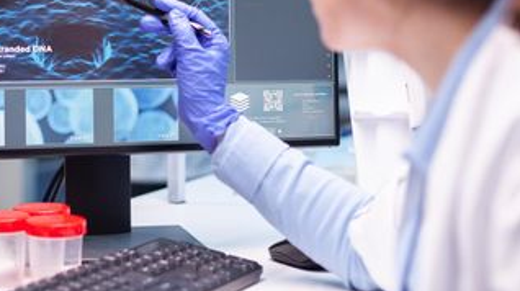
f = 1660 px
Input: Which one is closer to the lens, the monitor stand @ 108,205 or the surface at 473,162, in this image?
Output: the surface at 473,162
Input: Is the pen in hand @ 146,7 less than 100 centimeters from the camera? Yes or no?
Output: no
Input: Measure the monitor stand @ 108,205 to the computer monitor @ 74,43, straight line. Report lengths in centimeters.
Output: 20.9 centimeters
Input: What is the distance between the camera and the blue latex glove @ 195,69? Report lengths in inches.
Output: 76.1 inches
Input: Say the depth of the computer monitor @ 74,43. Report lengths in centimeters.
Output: 195.2 centimeters
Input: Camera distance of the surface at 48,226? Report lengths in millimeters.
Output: 1802 millimeters
